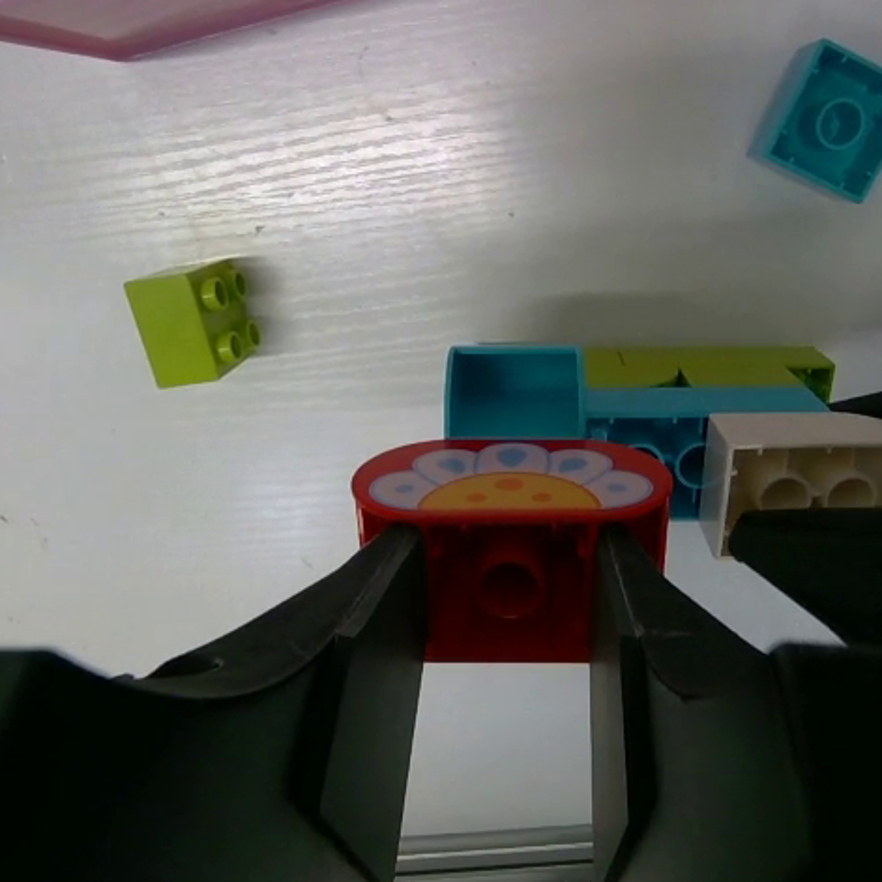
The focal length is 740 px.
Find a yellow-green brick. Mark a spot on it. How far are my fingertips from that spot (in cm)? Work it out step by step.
Where the fingertips would meet: pixel (500, 533), depth ≈ 14.9 cm
Yellow-green brick: pixel (199, 332), depth ≈ 20.9 cm
Forward = object depth − fingertip depth = 20.9 − 14.9 = 6.0 cm
Right of the fingertips ≈ -8.9 cm
Down from the fingertips ≈ -5.0 cm
Straight-line distance = √(forward² + right² + down²) = √(6.0² + (-8.9)² + (-5.0)²) = 11.8 cm
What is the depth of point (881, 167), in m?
0.20
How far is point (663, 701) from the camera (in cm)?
6.2
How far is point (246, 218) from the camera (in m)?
0.23
